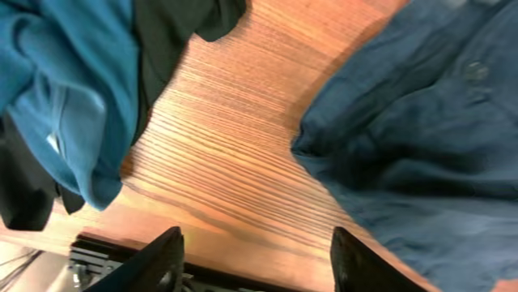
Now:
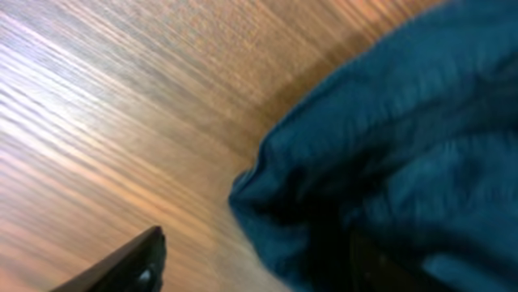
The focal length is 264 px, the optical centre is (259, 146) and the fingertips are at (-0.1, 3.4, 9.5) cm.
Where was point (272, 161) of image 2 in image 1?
[306, 128]
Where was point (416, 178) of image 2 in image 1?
[384, 122]
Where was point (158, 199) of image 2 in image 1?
[253, 160]
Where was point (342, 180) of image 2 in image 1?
[345, 130]
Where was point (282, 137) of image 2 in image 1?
[310, 115]
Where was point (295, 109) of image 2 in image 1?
[313, 101]
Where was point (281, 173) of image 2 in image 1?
[312, 133]
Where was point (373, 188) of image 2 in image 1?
[361, 131]
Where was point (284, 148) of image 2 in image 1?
[311, 121]
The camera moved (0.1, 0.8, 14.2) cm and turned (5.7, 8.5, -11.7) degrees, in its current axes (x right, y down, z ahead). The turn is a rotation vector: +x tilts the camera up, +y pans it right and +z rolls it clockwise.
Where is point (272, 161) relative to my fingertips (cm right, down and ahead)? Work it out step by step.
Match in image 1: (306, 128)
Lens distortion: small
Corrected for the turn = (306, 128) rotated by (-5.7, -8.5, 11.7) degrees = (267, 160)
Shift in x = 267 - 272 = -5 px, too small to triangulate
Depth by eye ~ 13.4 cm
Right of the camera = (x - centre x) * depth / focal length = (272 - 259) * 13.4 / 264 = 0.7 cm
Down from the camera = (y - centre y) * depth / focal length = (161 - 146) * 13.4 / 264 = 0.8 cm
From the fingertips = (right, down, depth) - fingertips = (0.7, 0.8, 13.4) - (-0.1, 3.4, 9.5) = (0.8, -2.6, 3.9) cm
Would closing now pinch that exact spot? no
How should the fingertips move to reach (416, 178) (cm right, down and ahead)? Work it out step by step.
Match in image 1: (384, 122)
Lens distortion: small
Corrected for the turn = (384, 122) rotated by (-5.7, -8.5, 11.7) degrees = (339, 169)
Shift in x = 339 - 416 = -77 px
Pixels from centre = 339 - 259 = 80 px
Depth = (focal length * move right - pixels from centre * move ahead) / shift = (264 * 0.1 - 80 * 14.2) / (-77) = (26.4 - 1136) / (-77) = -1109.6 / (-77) = 14.4 cm
Right of the camera = (x - centre x) * depth / focal length = (416 - 259) * 14.4 / 264 = 8.6 cm
Down from the camera = (y - centre y) * depth / focal length = (178 - 146) * 14.4 / 264 = 1.7 cm
From the fingertips = (right, down, depth) - fingertips = (8.6, 1.7, 14.4) - (-0.1, 3.4, 9.5) = (8.7, -1.7, 4.9) cm
Would closing now pinch that exact spot? no
